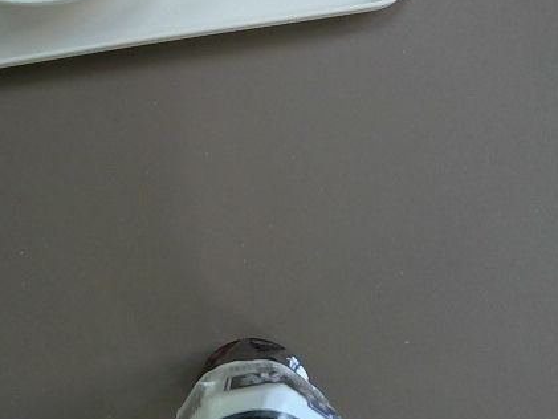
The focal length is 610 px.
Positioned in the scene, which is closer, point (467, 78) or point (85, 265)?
point (85, 265)

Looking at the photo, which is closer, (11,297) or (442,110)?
(11,297)

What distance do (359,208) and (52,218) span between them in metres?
0.179

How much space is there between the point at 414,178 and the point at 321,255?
2.74 inches

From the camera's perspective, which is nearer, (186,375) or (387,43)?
(186,375)

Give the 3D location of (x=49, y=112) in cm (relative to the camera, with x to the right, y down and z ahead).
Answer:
(-13.6, -5.8, 35.6)

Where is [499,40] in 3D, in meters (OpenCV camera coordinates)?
(0.128, -0.099, 0.375)

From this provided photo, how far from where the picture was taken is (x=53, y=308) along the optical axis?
1.120 feet

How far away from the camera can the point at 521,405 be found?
34.9cm

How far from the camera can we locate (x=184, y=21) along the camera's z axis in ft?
1.198

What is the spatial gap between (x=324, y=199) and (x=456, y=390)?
0.423 ft

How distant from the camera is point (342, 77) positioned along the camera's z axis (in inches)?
14.47

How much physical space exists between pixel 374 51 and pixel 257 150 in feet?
0.298

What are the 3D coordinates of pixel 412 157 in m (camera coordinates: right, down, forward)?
(0.077, -0.030, 0.364)

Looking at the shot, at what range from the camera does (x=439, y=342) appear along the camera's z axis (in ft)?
1.150

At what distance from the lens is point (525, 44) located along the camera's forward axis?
0.376 metres

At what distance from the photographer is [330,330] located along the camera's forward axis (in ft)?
1.142

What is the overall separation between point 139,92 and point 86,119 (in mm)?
36

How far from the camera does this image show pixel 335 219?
356 mm

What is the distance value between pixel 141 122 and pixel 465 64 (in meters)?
0.194

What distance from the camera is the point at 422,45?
0.372 meters
